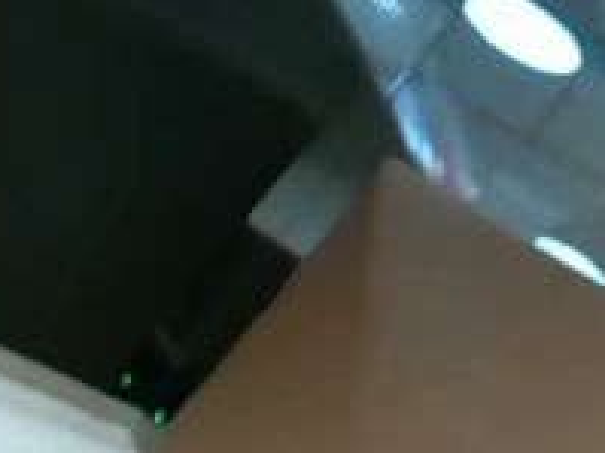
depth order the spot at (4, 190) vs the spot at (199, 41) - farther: the spot at (199, 41)
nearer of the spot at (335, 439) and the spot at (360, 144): the spot at (335, 439)
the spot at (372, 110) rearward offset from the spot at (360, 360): 28 cm
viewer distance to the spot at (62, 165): 101 cm
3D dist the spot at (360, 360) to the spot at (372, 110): 40 cm
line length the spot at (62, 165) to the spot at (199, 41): 23 cm
